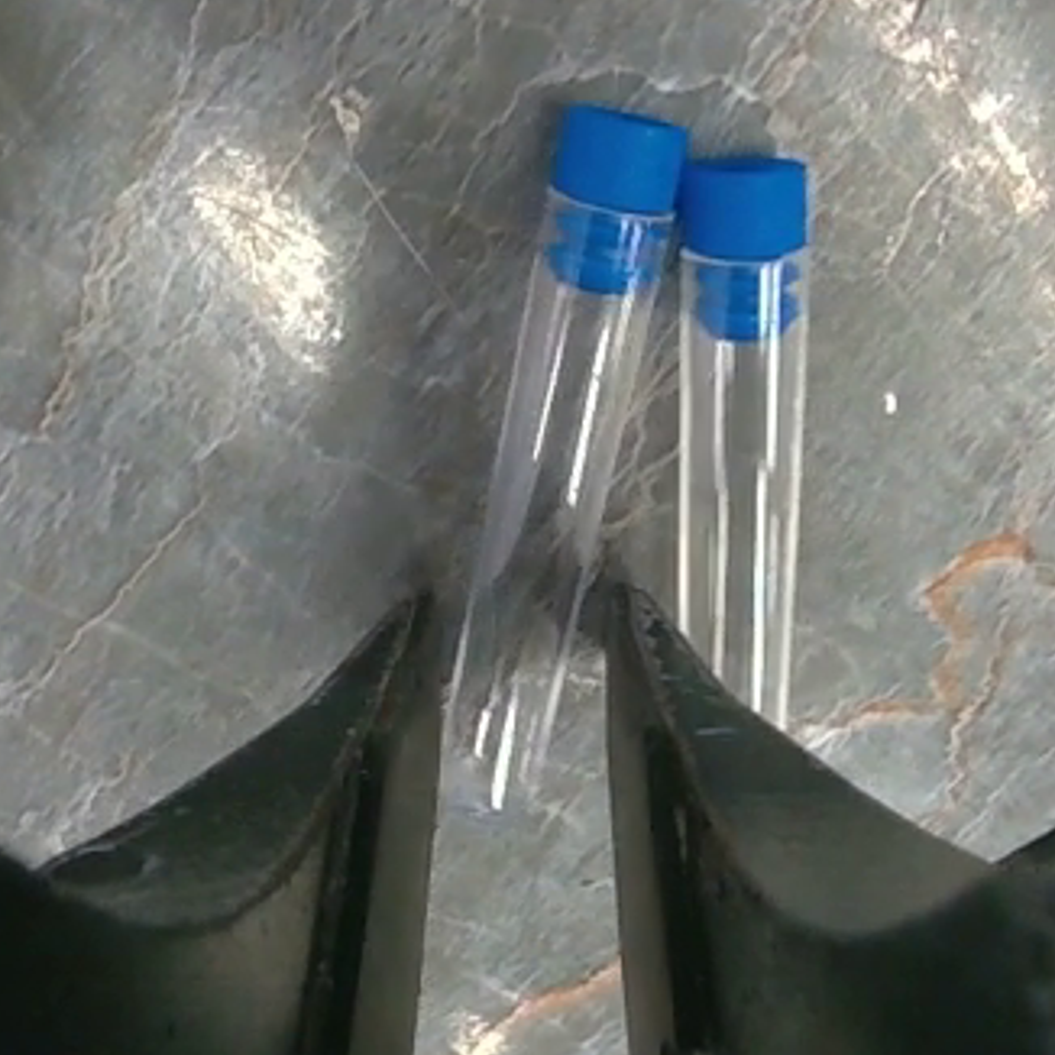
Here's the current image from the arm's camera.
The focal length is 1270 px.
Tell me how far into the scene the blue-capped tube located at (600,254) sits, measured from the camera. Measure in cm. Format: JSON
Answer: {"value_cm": 13}
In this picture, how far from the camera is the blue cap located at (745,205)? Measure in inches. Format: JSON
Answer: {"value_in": 5}
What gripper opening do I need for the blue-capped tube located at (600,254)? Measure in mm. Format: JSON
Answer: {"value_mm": 13}
